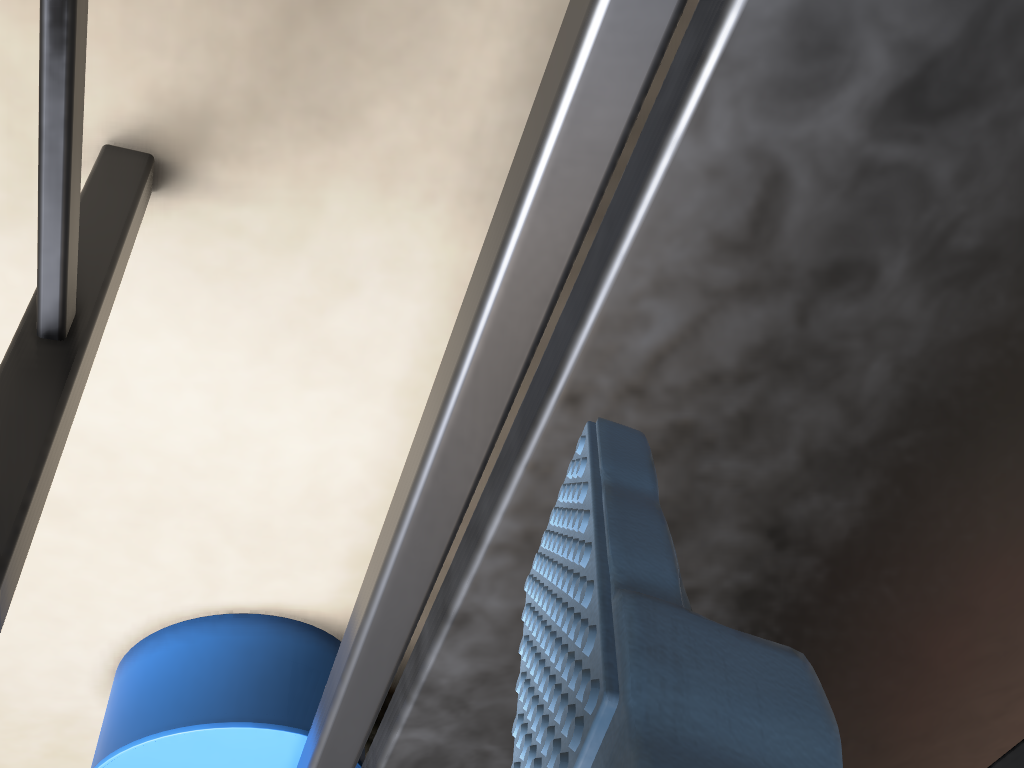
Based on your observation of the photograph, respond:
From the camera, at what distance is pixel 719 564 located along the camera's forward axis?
852 mm

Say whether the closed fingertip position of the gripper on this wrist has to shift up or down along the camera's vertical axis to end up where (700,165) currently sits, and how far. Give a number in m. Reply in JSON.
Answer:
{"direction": "up", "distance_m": 0.159}

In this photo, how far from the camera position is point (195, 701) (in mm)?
1278

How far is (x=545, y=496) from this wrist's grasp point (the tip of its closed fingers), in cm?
61.6

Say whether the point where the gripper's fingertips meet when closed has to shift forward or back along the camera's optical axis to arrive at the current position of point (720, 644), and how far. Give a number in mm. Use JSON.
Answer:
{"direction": "back", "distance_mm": 60}

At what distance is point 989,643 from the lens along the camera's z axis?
3.360 feet

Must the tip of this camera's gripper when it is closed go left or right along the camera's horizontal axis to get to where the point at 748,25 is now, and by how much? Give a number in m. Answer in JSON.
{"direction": "right", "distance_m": 0.130}

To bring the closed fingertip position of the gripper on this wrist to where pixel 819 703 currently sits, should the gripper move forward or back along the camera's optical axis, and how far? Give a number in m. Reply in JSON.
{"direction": "back", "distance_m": 0.064}

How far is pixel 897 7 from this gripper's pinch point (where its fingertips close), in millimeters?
497

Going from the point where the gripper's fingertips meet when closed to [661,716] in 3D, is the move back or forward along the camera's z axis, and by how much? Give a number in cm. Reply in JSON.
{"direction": "back", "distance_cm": 7.2}

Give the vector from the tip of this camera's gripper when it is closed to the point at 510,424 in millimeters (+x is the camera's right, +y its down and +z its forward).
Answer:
(-8, 36, 1072)

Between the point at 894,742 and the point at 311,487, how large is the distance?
0.846m

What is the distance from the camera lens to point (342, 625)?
146.0 cm

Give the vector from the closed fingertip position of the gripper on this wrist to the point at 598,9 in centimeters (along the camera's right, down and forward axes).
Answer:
(4.7, -24.9, 40.5)

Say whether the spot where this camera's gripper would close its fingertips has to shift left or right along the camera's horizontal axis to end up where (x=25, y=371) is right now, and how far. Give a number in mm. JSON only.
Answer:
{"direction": "left", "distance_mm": 348}

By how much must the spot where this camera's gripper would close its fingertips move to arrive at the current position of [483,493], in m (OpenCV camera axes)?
(-0.032, 0.079, 0.654)

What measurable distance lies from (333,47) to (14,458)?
0.497 metres

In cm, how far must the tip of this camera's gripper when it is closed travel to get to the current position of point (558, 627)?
3.9

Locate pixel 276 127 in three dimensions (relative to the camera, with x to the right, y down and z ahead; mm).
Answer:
(-239, -261, 905)

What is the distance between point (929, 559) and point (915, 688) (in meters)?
0.265
